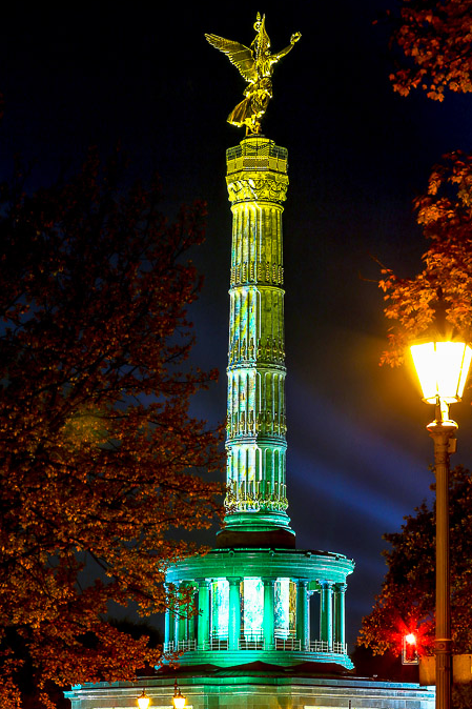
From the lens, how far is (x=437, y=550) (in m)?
13.0

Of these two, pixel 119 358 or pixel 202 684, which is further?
pixel 202 684

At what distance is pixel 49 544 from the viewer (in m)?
24.2

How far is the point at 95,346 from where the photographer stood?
2429cm

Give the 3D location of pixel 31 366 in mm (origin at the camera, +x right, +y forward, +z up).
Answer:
(-3421, 23510, -202)

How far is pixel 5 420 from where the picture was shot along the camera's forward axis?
22372mm

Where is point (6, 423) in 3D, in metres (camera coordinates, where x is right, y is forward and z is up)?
(-3.65, 22.39, -1.10)

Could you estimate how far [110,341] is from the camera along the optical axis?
2433 cm

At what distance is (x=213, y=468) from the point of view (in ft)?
86.9

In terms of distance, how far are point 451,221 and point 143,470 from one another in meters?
10.2

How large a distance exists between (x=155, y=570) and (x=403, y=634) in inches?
416

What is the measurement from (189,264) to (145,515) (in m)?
4.98

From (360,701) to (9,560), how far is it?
56.3 meters

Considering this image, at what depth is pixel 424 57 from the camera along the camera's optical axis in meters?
15.5

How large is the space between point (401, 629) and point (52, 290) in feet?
48.5

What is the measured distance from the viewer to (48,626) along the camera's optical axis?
25698 millimetres

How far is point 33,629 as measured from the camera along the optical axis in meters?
25.7

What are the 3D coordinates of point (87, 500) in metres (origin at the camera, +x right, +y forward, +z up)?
(-2.50, 23.74, -2.46)

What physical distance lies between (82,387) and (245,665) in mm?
56146

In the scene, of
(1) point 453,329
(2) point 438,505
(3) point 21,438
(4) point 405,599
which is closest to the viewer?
(2) point 438,505

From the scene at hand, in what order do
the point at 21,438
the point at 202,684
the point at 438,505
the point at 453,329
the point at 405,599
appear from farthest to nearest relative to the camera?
1. the point at 202,684
2. the point at 405,599
3. the point at 21,438
4. the point at 453,329
5. the point at 438,505

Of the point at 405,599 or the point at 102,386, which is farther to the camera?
the point at 405,599

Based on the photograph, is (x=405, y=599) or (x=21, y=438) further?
(x=405, y=599)
